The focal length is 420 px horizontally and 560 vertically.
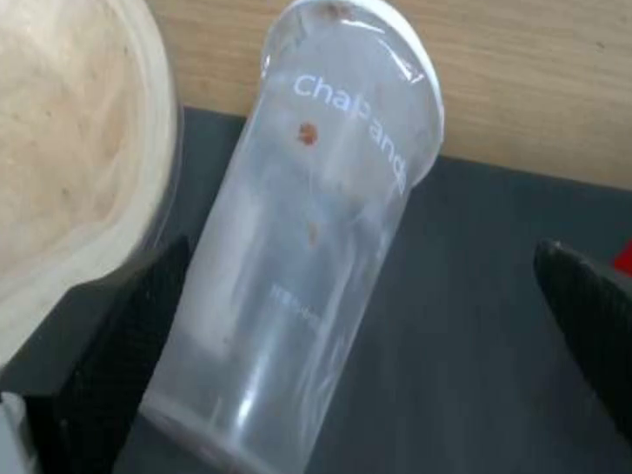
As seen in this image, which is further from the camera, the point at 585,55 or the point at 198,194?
the point at 585,55

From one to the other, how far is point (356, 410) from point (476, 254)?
9.7 centimetres

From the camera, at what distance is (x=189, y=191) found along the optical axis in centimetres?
22.6

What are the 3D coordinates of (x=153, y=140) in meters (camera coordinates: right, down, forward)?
(-0.058, -0.026, 0.151)

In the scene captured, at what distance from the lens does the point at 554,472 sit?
0.576ft

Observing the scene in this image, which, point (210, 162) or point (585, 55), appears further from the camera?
point (585, 55)

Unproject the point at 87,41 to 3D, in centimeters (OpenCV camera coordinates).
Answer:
(-10.2, -6.6, 18.7)

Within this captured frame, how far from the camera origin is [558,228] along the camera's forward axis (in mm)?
241

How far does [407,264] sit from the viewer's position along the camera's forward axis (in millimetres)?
219

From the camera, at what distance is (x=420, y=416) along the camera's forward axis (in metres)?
0.182

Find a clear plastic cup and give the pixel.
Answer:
(314, 263)

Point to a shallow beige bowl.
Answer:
[9,150]

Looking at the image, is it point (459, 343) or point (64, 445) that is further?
point (459, 343)

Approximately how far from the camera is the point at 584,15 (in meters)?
0.365

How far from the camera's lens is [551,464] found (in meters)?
0.177

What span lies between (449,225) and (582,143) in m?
0.126

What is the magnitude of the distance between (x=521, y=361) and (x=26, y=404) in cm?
19.6

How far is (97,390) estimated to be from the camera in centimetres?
8.1

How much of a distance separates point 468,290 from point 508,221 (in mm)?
49
